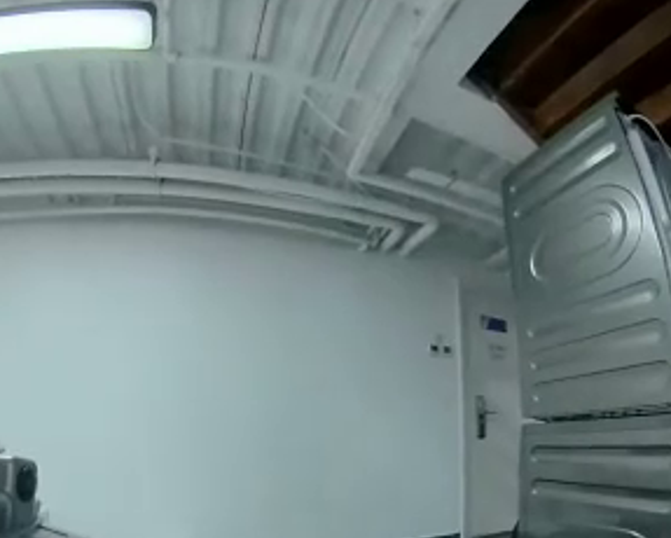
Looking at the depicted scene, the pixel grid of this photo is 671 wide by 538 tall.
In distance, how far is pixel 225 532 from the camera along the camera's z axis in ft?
5.376

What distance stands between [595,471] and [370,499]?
175.0 cm

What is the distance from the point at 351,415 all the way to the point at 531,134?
1.906m

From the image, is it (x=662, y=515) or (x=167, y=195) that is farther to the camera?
(x=167, y=195)

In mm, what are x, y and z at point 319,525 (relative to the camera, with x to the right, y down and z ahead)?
(-135, 1543, 1789)

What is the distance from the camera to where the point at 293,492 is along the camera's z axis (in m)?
1.848

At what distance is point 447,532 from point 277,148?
2894 mm

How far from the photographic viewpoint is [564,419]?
2.418 ft

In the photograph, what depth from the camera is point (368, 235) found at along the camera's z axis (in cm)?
265.0

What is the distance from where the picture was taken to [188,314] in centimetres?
217.6

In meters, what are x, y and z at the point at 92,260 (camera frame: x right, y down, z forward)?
(-1.550, -0.148, 2.170)

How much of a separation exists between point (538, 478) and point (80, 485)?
2.300m

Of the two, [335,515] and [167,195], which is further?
[167,195]

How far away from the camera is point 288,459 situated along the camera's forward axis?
1933 mm

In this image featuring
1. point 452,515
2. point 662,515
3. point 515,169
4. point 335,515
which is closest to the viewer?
point 662,515

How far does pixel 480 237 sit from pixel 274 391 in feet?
6.978

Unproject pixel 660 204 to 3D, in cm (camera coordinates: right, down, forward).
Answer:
(73.4, -21.6, 68.2)

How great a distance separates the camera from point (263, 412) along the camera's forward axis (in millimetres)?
2024

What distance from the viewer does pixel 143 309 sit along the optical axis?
2.119 meters

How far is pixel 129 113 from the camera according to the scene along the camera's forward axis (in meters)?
2.037

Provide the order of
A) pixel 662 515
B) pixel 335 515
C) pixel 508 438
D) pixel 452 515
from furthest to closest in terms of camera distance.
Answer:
pixel 508 438
pixel 452 515
pixel 335 515
pixel 662 515

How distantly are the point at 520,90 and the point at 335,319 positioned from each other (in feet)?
5.574

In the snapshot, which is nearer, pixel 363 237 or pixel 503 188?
pixel 503 188
